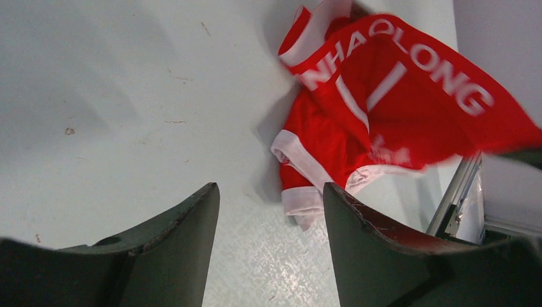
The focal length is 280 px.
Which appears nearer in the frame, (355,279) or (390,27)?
(355,279)

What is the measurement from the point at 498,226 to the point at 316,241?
79.8cm

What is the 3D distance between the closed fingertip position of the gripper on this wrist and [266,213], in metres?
0.098

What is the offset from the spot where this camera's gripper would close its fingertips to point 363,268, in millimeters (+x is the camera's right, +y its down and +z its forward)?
(29, 15, -67)

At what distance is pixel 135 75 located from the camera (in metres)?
0.161

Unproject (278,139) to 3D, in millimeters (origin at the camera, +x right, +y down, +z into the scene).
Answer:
(5, -12, 234)

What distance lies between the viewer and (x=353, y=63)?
22.9cm

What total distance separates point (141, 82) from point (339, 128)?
0.168 m

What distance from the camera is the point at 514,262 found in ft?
0.115

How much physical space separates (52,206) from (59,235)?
0.017m

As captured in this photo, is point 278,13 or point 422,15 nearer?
point 278,13

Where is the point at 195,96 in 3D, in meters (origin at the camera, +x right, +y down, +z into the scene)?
(-0.053, -0.039, 0.186)

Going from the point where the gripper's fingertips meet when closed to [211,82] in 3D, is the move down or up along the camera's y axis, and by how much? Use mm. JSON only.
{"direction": "up", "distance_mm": 69}

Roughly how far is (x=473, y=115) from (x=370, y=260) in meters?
0.161

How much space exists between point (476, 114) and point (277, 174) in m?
0.153

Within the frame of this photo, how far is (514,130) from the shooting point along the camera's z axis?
0.174 m

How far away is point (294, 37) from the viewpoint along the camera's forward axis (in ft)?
0.743

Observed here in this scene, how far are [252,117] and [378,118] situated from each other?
111 millimetres

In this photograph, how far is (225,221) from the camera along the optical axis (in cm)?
21.4

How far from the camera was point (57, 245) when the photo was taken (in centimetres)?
14.5

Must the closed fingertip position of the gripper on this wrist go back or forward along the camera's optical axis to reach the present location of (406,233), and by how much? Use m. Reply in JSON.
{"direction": "back", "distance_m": 0.070}

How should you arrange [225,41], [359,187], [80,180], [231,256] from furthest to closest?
[359,187] → [231,256] → [225,41] → [80,180]

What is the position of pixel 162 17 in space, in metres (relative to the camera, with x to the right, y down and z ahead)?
(-0.067, -0.083, 0.167)

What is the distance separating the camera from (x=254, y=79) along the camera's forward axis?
0.217 m

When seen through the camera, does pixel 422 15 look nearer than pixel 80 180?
No

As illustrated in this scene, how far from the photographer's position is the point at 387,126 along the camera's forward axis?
9.29 inches

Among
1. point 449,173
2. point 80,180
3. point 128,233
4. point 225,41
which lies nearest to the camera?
point 128,233
